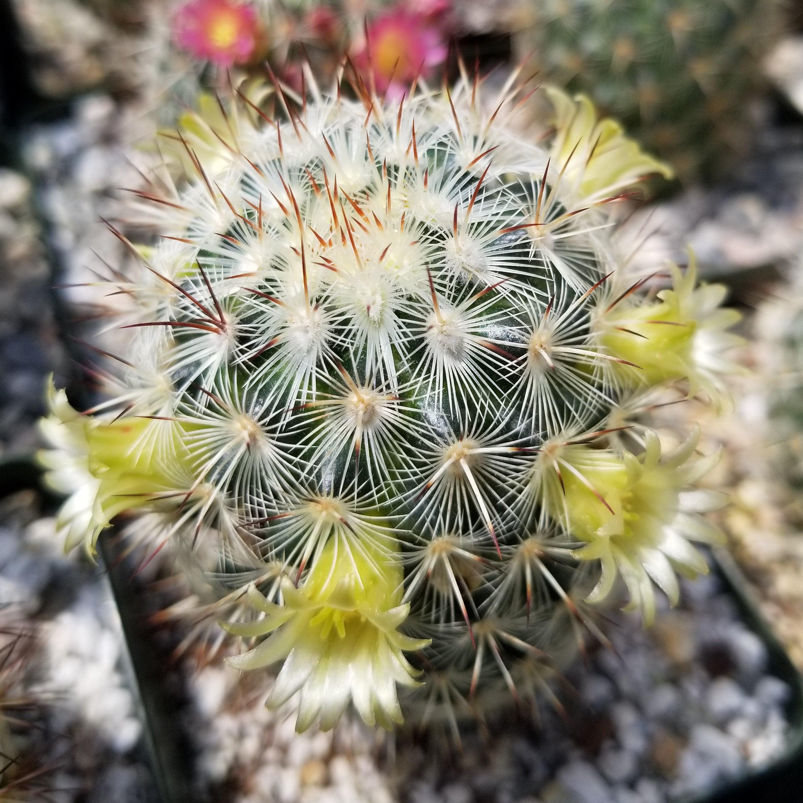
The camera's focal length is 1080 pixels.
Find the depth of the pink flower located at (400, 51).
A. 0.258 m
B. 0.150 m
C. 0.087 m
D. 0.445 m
B

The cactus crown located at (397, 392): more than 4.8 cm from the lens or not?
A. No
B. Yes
B

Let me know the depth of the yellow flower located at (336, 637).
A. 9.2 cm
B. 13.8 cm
A

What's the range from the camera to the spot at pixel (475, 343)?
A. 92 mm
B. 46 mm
A

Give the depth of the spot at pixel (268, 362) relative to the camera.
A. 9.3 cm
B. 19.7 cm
A

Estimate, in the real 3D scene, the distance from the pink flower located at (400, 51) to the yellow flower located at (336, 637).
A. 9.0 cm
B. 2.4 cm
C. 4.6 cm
A

